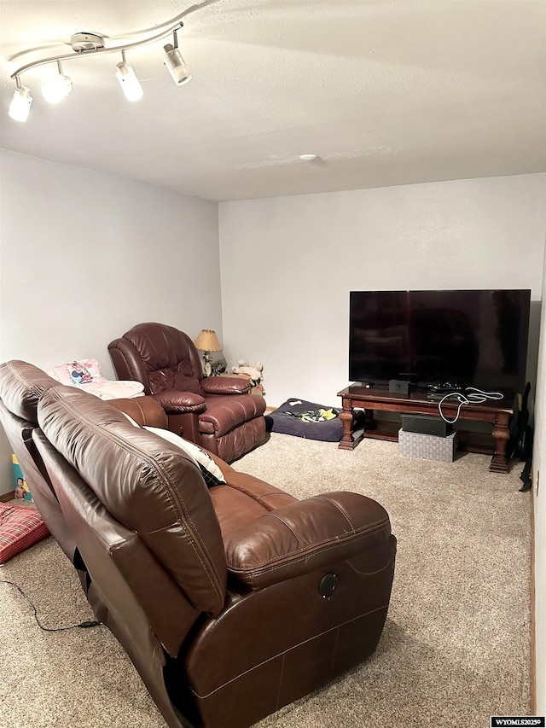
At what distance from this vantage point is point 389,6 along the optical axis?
1624mm

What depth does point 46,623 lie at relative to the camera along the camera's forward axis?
2234 mm

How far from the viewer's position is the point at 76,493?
148 centimetres

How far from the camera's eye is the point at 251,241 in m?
5.59

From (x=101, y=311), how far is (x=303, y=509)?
10.2ft

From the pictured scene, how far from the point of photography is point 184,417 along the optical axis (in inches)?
156

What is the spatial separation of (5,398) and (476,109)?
275cm

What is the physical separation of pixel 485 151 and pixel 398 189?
1316 millimetres

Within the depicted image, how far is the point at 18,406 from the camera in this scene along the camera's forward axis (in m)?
2.15

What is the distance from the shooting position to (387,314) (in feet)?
14.9

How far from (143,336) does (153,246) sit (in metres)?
0.94

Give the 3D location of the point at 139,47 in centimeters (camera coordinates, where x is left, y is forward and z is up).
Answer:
(50, 186, 118)

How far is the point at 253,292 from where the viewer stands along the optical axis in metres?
5.68

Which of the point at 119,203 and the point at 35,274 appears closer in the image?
the point at 35,274

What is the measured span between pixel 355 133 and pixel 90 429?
2.45 meters

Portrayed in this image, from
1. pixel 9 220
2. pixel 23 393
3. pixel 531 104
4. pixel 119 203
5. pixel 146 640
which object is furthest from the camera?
pixel 119 203

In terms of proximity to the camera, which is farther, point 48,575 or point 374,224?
point 374,224

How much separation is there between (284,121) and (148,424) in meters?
2.11

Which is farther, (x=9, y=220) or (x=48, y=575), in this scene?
(x=9, y=220)

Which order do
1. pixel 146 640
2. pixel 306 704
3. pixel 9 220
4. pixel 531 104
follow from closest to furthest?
pixel 146 640 < pixel 306 704 < pixel 531 104 < pixel 9 220

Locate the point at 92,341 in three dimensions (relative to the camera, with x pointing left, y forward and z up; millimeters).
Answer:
(1495, 4152, 184)

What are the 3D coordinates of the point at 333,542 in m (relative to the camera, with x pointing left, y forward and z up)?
(-0.19, 1.61, -0.57)

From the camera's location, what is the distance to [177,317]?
5.12m
